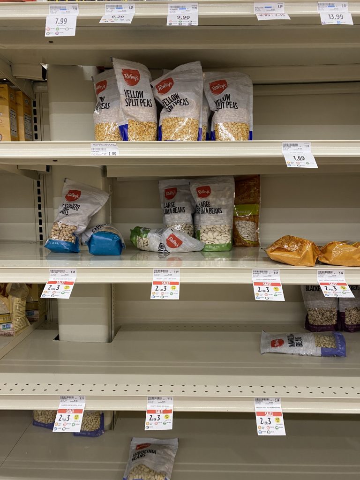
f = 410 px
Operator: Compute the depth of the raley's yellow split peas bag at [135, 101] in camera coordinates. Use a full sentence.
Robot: The camera sees the raley's yellow split peas bag at [135, 101] at a depth of 112.1 cm.
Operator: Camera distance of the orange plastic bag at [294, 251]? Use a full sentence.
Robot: Looking through the camera, the orange plastic bag at [294, 251] is about 106.8 cm away.
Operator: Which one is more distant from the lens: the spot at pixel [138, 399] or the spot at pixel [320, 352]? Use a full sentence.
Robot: Looking at the spot at pixel [138, 399] and the spot at pixel [320, 352], the one further back is the spot at pixel [320, 352].
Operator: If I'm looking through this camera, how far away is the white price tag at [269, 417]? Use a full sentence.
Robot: Measured from the camera, the white price tag at [269, 417] is 101.8 cm away.
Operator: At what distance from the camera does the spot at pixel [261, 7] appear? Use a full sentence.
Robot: The distance between the camera and the spot at pixel [261, 7] comes out to 96.2 cm.
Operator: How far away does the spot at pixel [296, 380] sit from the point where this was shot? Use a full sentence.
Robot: From the lens, the spot at pixel [296, 380] is about 108.9 cm away.
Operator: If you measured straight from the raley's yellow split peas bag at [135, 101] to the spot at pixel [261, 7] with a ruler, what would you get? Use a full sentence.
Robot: The direct distance between the raley's yellow split peas bag at [135, 101] and the spot at pixel [261, 7] works out to 39.2 cm.
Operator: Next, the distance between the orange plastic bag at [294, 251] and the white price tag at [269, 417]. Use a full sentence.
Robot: In the real scene, the orange plastic bag at [294, 251] and the white price tag at [269, 417] are separated by 42.4 cm, point to point.
